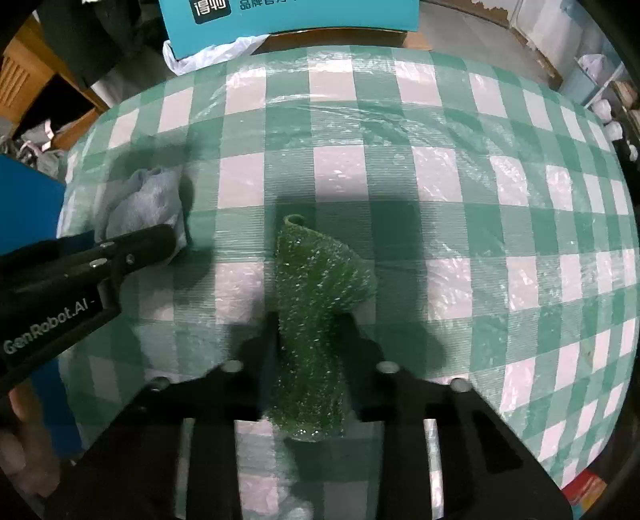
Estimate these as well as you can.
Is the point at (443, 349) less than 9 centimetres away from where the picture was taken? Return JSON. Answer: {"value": false}
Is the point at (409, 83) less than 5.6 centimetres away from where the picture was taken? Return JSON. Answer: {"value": false}
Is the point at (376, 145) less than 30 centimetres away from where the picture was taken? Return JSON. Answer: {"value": true}
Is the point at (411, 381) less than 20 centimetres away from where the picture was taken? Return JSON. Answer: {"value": true}
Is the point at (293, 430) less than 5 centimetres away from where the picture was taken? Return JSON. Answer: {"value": false}
